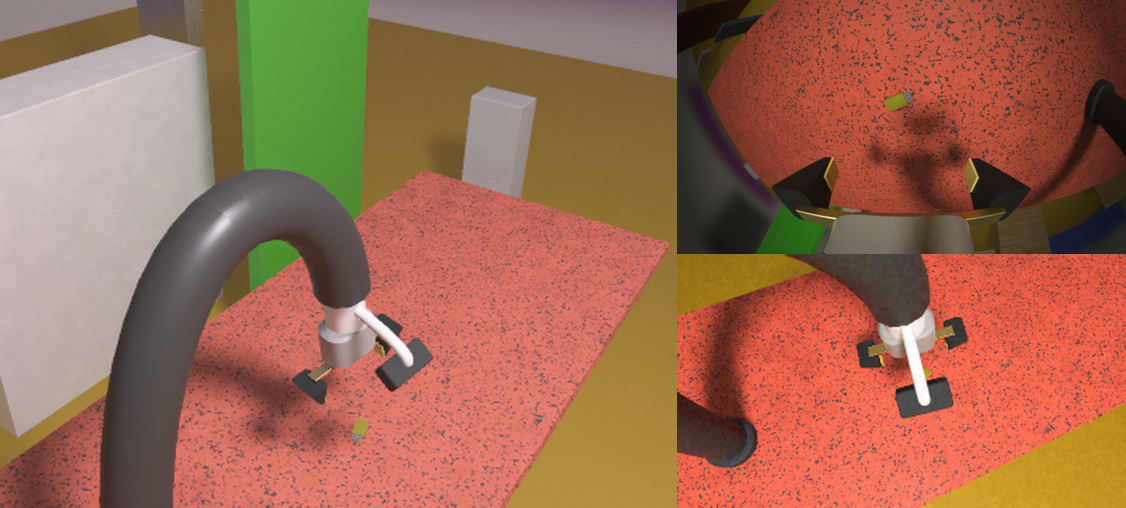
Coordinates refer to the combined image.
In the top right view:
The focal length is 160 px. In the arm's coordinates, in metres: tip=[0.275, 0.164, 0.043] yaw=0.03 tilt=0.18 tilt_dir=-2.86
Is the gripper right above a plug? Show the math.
Plug: pixel (898, 101)
Where the gripper would land: (917, 97)
Error right in the picture: about -0.024 m
Error up in the picture: about -0.002 m
Picture right, in the arm's axes = (cos(yaw), sin(yaw)) = (cos(0.03), sin(0.03)) = (1.000, 0.030)
Picture up, in the arm's axes = (-sin(yaw), cos(yaw)) = (-0.030, 1.000)
Move = error right * picture right + error up * picture up = -0.024 * (1.000, 0.030) + (-0.002) * (-0.030, 1.000) = (-0.024, -0.003) m
Goal = tip + move = (0.275, 0.164) + (-0.024, -0.003) = (0.251, 0.161) m
Length of the move = sqrt((-0.024)^2 + (-0.003)^2) = 0.024 m
Lined up (within 0.02 m)? 0.024 >= 0.02, so no
